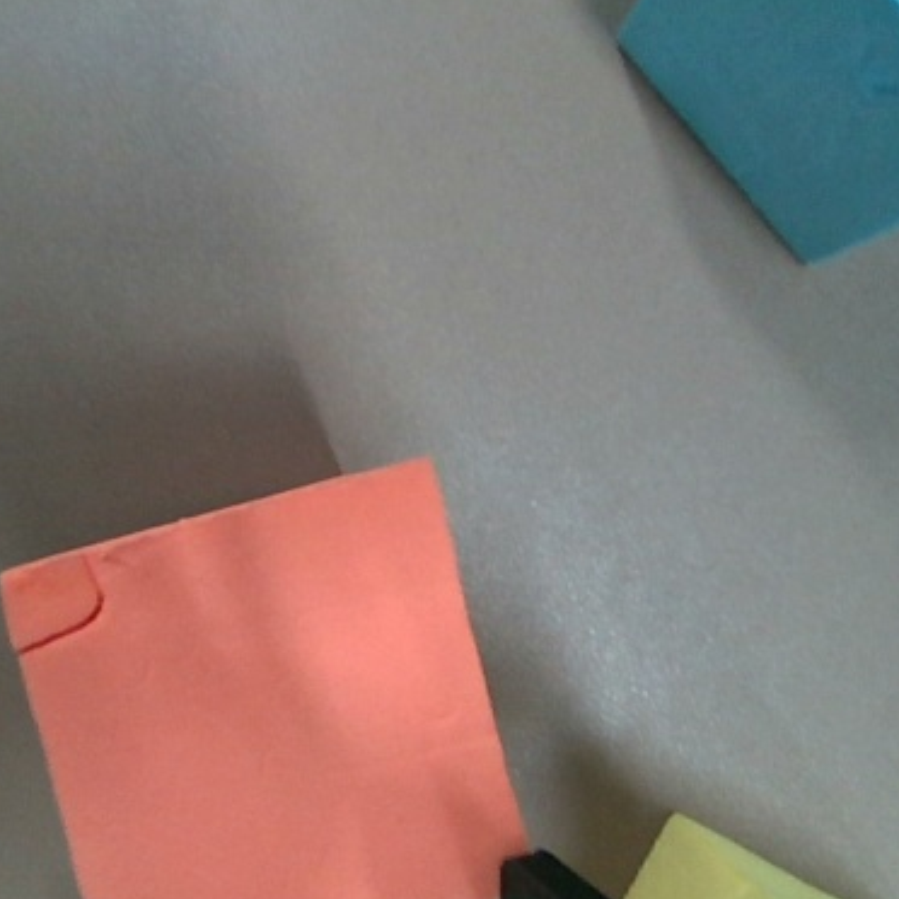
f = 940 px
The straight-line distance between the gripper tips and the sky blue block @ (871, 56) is 15.3 cm.
